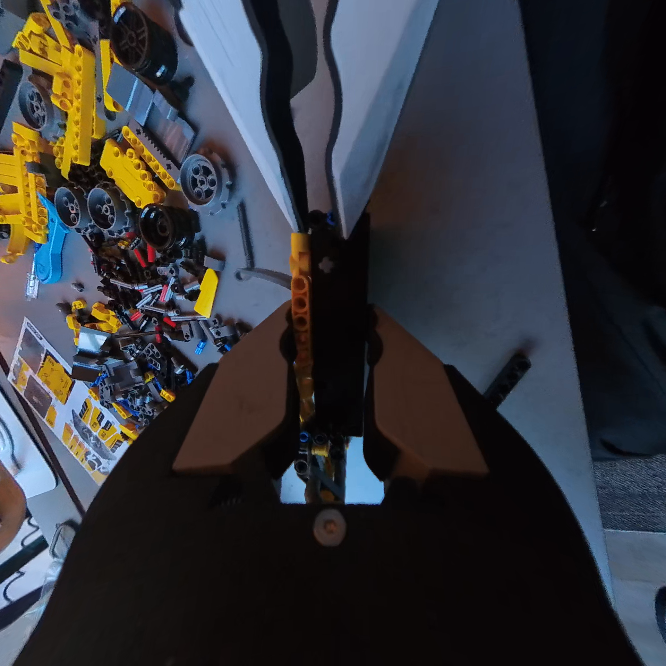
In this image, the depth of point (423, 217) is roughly 15.5 cm.
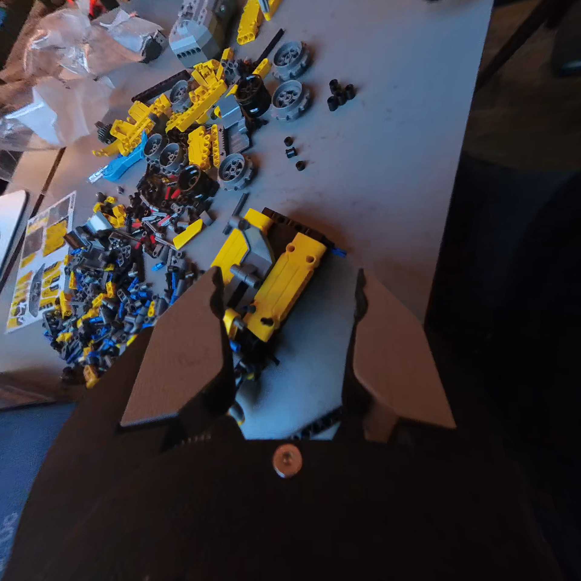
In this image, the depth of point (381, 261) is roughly 17.0 cm.
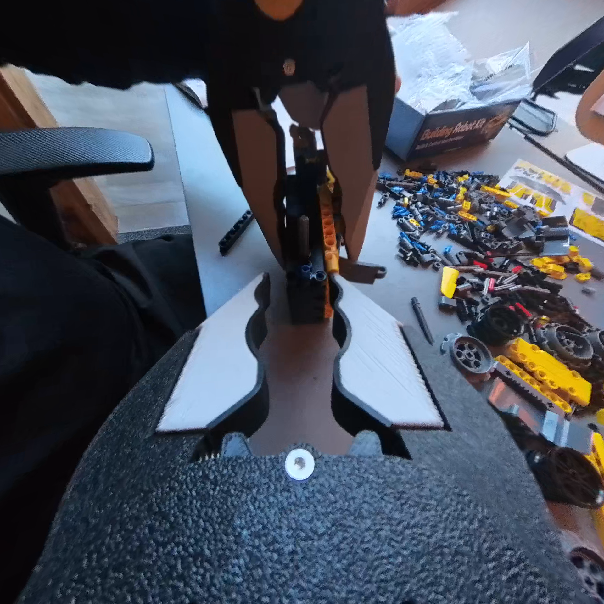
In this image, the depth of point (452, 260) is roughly 25.7 cm.
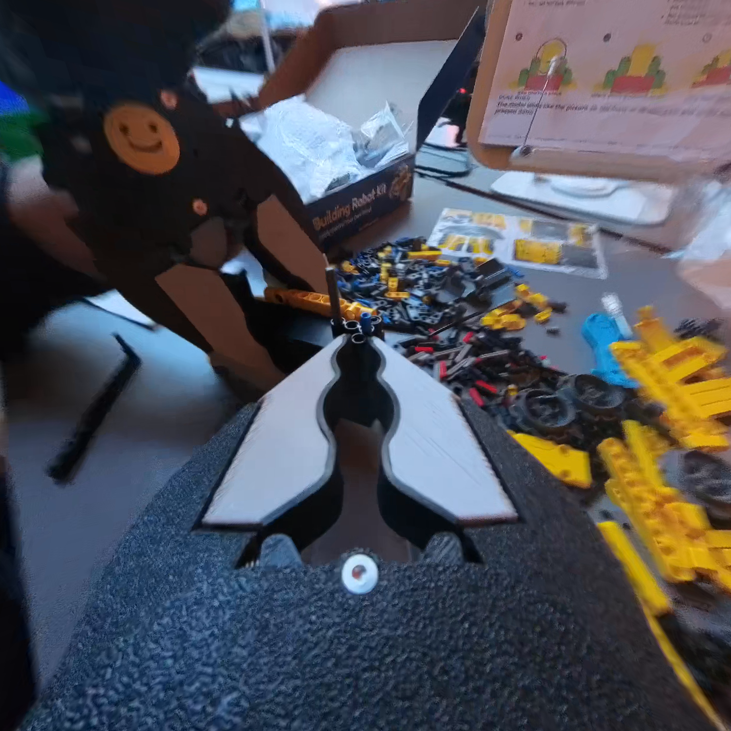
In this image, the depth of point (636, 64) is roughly 33.6 cm.
